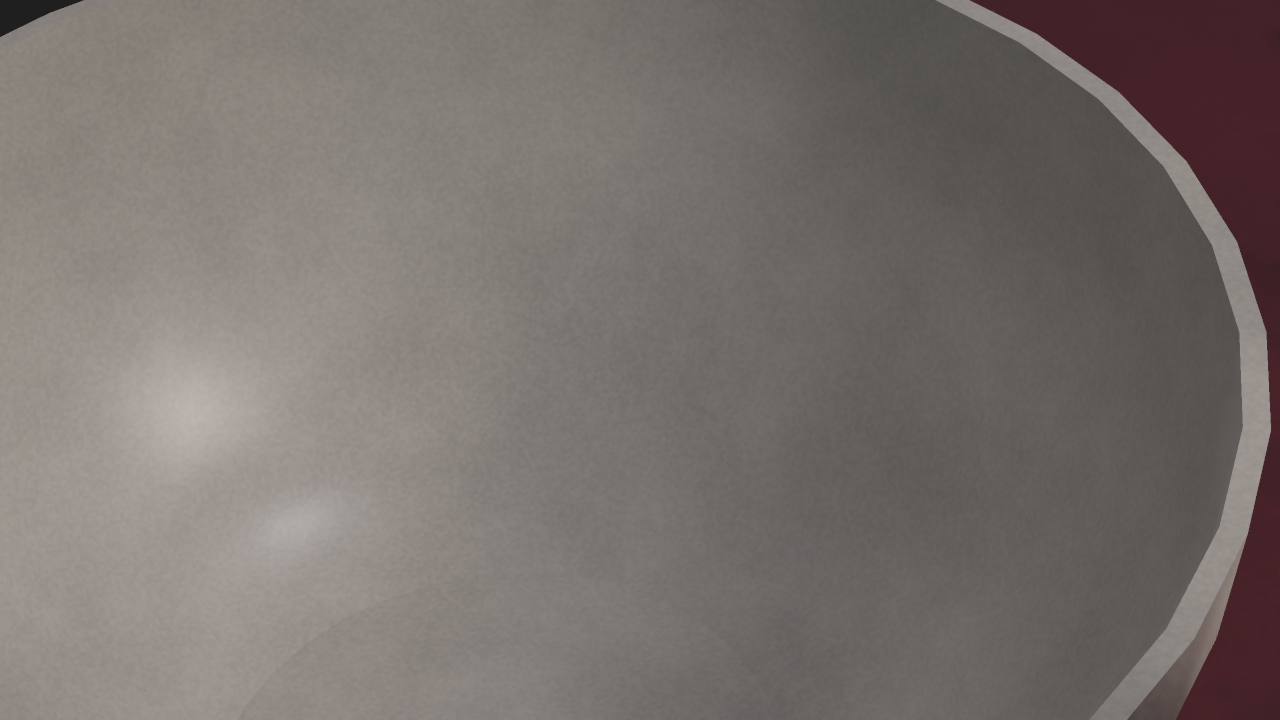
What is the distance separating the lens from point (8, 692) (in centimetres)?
36.6

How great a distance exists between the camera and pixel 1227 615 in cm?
38.7

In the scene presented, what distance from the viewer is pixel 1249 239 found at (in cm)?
45.0

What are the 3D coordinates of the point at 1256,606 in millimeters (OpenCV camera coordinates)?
(87, 35, 388)

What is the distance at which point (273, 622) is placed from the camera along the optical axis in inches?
15.37

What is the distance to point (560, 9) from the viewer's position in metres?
0.395

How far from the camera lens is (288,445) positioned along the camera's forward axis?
1.320 ft

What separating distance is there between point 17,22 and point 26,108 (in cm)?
54.4

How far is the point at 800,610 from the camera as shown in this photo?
38.3cm

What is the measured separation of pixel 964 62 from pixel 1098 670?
85 millimetres

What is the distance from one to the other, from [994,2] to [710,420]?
14.2 cm

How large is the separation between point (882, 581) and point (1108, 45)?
154 mm

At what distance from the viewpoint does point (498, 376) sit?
1.339 feet

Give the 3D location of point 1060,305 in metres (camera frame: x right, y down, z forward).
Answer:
(0.055, -0.007, 0.362)

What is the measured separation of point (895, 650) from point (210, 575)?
98mm

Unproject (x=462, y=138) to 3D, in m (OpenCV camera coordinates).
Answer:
(-0.026, -0.032, 0.404)

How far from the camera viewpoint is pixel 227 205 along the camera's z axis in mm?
400

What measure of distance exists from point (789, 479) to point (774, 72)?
5.8 cm

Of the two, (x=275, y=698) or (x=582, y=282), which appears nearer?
(x=275, y=698)
